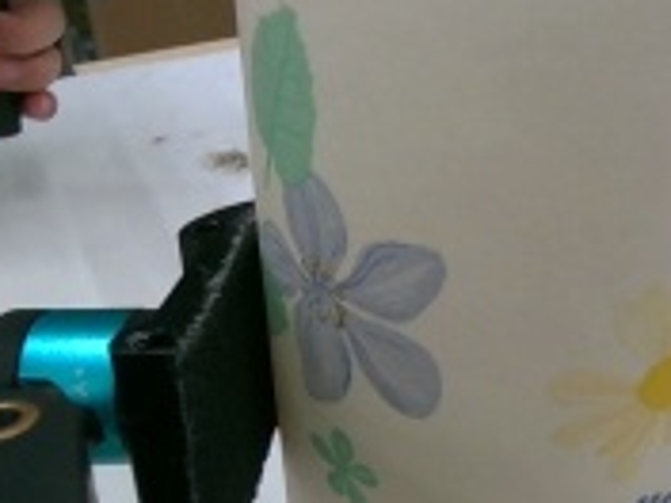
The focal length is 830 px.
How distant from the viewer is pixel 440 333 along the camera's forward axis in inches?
2.49

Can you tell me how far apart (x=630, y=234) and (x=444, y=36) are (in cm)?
1.9

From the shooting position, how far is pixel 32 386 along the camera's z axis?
71 mm

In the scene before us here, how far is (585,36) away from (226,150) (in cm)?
42.2

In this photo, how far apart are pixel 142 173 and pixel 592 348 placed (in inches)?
16.04

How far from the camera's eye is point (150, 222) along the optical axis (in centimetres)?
40.0

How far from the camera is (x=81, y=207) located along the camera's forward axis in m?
0.419

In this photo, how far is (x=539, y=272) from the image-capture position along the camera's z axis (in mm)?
59

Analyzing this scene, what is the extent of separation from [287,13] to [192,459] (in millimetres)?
37

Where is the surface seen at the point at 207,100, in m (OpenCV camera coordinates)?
(-0.076, -0.092, 0.534)

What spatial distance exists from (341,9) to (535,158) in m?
0.017

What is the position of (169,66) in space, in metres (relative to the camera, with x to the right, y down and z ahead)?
(-0.109, -0.124, 0.587)

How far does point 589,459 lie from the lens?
0.066 metres

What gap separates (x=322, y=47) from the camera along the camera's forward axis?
0.198 ft

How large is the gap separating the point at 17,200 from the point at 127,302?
4.64 inches

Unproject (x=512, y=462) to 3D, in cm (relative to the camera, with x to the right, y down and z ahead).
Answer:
(1.5, 1.8, 6.7)

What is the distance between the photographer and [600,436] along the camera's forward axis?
0.213ft

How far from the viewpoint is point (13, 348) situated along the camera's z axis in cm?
7.4
